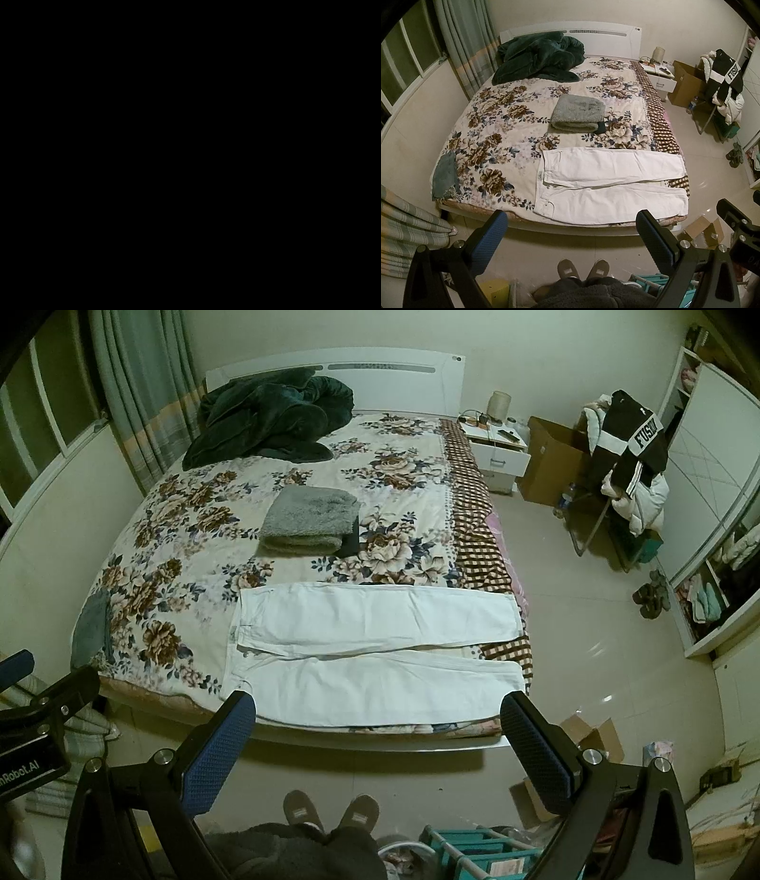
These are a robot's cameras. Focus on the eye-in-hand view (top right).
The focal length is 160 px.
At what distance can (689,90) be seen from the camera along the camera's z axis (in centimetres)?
151.0

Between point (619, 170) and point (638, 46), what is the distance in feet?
5.668

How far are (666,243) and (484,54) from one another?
2.171m

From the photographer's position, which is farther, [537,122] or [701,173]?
[701,173]

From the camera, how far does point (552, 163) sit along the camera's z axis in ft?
2.678

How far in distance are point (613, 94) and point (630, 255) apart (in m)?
1.250

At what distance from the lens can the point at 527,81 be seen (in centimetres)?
129.3

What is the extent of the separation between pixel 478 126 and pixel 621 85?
1.224 metres

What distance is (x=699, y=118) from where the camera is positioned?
1667 millimetres

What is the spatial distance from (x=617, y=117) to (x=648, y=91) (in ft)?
1.775

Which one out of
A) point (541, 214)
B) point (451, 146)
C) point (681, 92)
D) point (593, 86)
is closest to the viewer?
point (541, 214)

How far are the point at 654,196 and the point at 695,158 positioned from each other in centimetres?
120.6

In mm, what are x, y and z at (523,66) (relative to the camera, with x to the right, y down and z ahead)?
(-429, -830, 1249)

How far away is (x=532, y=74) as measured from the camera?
1.326m

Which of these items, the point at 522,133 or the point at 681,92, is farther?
the point at 681,92

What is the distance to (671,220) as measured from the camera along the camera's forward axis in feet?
2.073

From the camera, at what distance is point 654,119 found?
38.13 inches

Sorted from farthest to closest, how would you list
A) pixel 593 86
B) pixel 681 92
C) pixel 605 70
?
pixel 681 92
pixel 605 70
pixel 593 86

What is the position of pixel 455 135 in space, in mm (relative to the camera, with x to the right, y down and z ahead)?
(-904, -163, 983)

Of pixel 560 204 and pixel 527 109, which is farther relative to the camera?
pixel 527 109

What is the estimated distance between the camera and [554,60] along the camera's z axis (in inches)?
47.93

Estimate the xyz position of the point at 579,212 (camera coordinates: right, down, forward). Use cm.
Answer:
(4.4, 27.3, 70.0)

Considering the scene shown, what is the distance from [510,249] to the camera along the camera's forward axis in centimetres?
95.9
